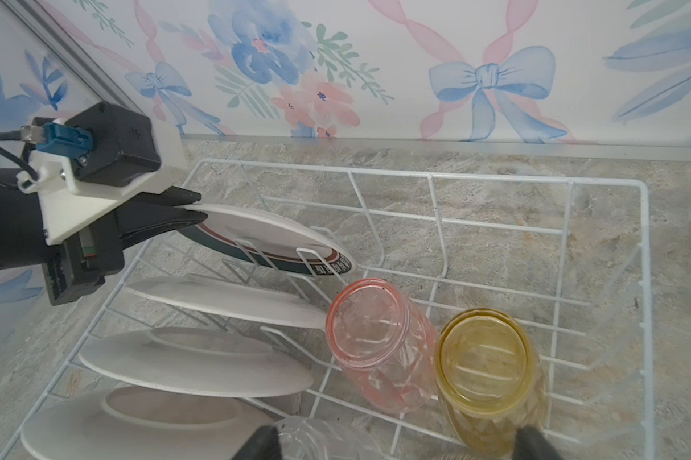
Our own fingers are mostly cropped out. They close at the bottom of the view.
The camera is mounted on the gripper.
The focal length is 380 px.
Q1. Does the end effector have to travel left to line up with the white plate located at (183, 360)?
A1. Yes.

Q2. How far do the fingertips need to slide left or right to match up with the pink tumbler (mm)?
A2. 8 mm to the left, approximately.

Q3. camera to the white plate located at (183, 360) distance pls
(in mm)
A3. 272 mm, roughly.

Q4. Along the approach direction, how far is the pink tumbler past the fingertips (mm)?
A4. 147 mm.

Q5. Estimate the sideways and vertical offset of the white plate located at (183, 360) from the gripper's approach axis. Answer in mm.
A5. Go 148 mm to the left and 113 mm down.

